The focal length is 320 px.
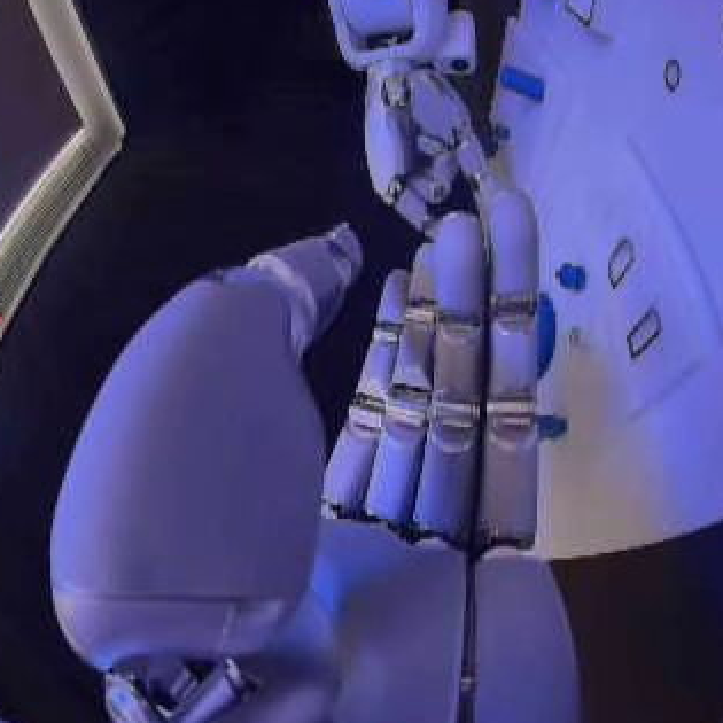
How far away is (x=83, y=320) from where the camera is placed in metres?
0.87

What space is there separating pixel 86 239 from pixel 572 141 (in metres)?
1.63

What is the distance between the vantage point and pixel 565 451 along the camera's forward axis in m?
0.21

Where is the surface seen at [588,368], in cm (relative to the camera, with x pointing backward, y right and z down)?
(-19.1, 15.8, 0.6)

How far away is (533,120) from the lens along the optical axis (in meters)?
0.25

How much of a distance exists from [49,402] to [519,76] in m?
1.40

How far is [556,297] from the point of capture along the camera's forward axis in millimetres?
236

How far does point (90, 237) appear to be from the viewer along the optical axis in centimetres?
100.9

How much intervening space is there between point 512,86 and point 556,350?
0.609ft

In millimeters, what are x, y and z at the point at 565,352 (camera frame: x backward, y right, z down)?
(-222, 160, -4)

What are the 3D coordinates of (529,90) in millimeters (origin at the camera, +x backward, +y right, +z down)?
(-222, 157, -185)

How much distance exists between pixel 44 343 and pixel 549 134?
1524 mm

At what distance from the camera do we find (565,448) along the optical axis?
0.21 m

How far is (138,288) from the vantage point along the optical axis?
0.92m

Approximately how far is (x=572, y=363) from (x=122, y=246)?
4.590 ft

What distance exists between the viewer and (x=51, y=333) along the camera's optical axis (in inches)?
33.06

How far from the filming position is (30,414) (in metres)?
0.72

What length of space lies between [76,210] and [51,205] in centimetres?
14.3
